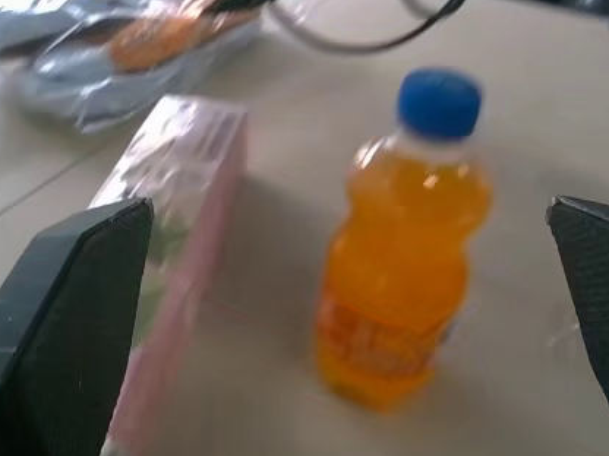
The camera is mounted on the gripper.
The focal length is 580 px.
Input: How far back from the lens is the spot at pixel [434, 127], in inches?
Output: 7.2
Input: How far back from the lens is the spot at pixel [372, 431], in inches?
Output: 9.3
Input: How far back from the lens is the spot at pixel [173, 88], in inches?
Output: 16.8
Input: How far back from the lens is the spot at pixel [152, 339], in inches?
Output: 8.3
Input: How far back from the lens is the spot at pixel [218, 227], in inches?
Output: 11.6
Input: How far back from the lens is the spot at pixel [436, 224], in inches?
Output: 7.8
